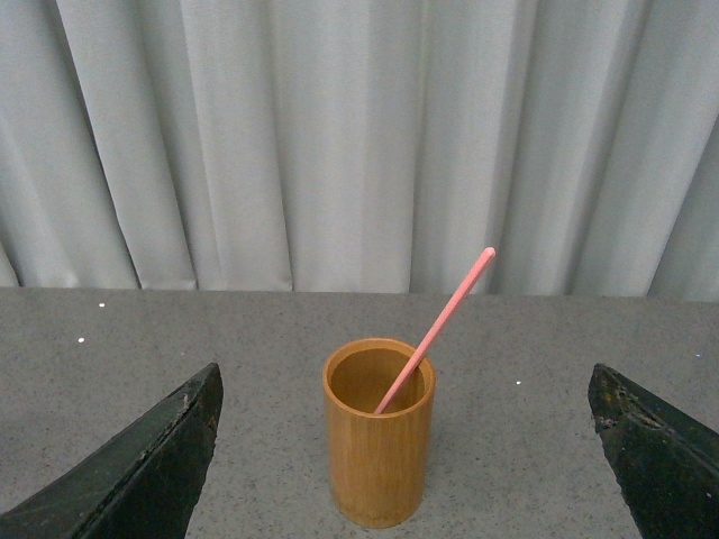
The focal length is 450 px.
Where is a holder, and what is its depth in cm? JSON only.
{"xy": [380, 449], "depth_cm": 30.3}
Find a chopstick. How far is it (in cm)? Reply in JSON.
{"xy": [435, 330], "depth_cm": 31.7}
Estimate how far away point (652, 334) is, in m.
0.562
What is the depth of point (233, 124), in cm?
52.0
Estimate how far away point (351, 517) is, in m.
0.353
